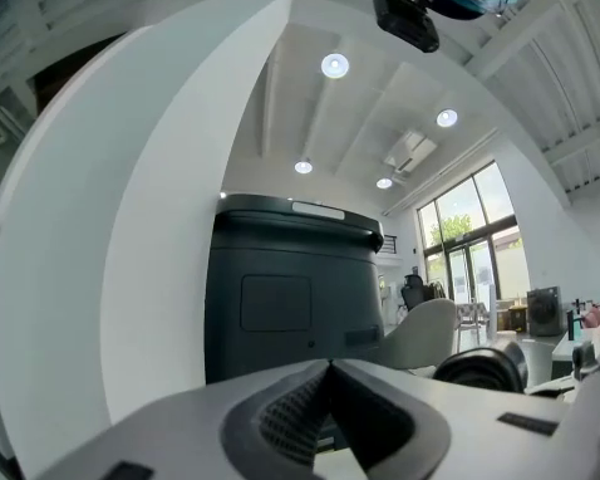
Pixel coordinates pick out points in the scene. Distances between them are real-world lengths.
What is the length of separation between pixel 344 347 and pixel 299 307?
15.0cm

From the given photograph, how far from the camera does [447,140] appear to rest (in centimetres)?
400.6

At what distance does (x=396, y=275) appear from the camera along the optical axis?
232.52 inches

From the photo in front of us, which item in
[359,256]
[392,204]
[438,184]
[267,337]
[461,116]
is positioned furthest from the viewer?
[392,204]

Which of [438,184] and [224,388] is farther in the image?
[438,184]

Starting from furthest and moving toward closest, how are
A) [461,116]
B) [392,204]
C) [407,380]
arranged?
1. [392,204]
2. [461,116]
3. [407,380]

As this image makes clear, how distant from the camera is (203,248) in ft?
1.105

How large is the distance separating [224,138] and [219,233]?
205mm

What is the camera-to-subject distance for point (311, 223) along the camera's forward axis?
1.545 feet

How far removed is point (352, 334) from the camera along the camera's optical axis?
1.350 feet

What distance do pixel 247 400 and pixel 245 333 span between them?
0.335 metres

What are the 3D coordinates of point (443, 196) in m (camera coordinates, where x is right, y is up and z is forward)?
(4.342, 1.480, 4.858)

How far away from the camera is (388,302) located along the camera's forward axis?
206.74 inches

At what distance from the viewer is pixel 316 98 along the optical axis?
417.9 cm

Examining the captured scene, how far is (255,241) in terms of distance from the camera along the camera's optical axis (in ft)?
1.393

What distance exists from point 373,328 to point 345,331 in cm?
9.4

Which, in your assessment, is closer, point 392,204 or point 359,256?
point 359,256

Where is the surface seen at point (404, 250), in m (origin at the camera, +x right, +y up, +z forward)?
(3.590, -0.299, 5.904)

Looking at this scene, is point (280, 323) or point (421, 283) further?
point (421, 283)

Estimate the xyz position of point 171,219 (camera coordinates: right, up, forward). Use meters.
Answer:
(-0.156, 0.028, 0.214)

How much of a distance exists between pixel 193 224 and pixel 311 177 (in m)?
6.154

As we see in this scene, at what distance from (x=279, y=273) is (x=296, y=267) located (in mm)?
43

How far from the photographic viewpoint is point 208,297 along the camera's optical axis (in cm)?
37.8
